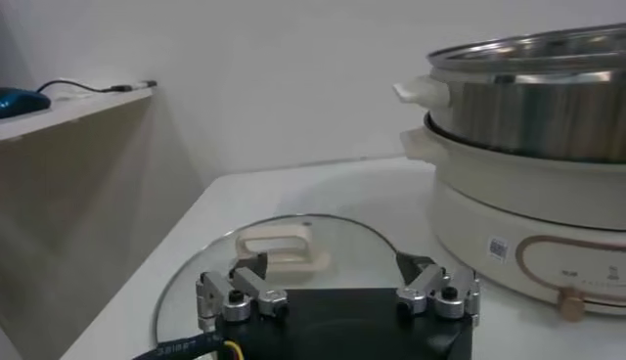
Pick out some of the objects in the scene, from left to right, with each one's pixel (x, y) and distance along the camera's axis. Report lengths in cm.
1. blue computer mouse: [14, 102], 44.6 cm
2. white wall shelf: [61, 112], 46.8 cm
3. glass pot lid: [308, 250], 36.1 cm
4. white electric cooker: [550, 231], 26.5 cm
5. stainless steel steamer pot: [552, 95], 22.5 cm

